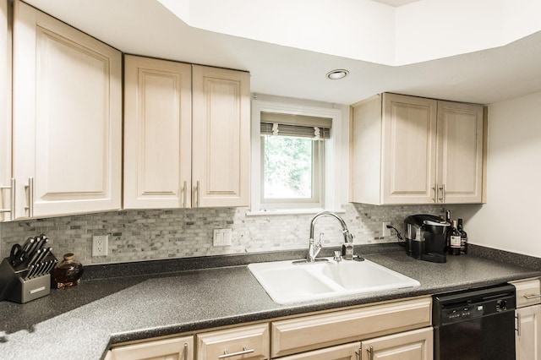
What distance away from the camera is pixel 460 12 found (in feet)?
4.20

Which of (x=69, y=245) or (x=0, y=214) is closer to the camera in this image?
(x=0, y=214)

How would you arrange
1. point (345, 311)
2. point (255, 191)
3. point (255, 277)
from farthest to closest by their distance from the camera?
point (255, 191), point (255, 277), point (345, 311)

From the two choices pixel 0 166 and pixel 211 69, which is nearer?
pixel 0 166

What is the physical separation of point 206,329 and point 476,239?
2175 mm

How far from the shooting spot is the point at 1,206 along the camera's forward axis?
2.82 ft

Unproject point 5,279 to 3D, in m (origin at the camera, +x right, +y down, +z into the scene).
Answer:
(-1.12, 0.42, 1.13)

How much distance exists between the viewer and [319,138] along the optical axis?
2.06 m

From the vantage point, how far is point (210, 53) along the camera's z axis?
1291 millimetres

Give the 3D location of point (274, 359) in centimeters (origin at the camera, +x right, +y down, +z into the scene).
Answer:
(2, 76, 114)

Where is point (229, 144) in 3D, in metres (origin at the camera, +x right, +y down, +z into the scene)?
(-0.22, -0.19, 1.44)

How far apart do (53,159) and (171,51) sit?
0.68 metres

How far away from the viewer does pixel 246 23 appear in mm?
1145

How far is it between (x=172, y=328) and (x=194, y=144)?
0.82 metres

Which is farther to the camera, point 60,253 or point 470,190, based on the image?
point 470,190

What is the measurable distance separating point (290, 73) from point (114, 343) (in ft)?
4.75

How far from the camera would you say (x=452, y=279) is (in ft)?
4.91

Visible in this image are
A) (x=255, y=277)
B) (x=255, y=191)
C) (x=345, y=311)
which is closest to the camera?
(x=345, y=311)

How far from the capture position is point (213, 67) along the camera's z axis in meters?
1.42

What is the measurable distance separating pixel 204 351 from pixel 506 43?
184 centimetres

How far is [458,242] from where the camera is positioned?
2068 mm

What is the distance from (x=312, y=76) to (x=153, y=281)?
1432 mm

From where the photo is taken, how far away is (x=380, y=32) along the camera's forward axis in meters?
1.36
